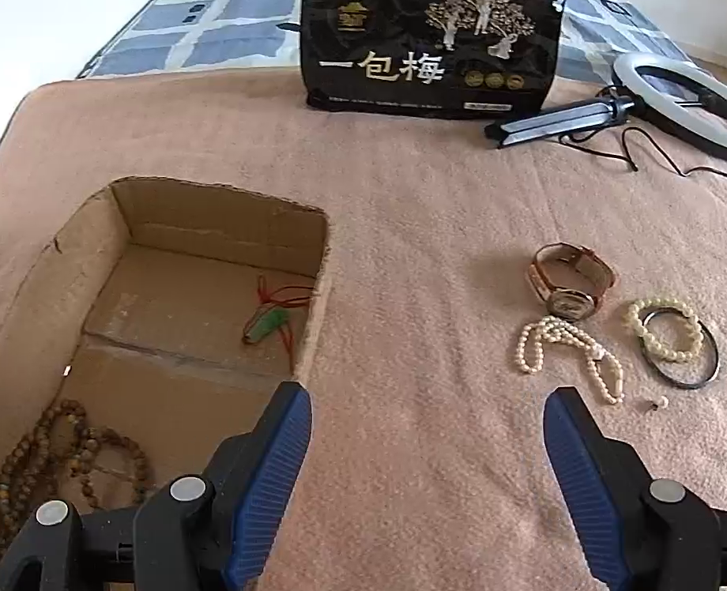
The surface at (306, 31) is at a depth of 38 cm.
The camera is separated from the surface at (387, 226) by 36 cm.
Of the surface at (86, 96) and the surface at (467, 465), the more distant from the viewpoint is the surface at (86, 96).
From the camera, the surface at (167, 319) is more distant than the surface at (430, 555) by 7 cm.
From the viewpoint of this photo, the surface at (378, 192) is 38 cm away.
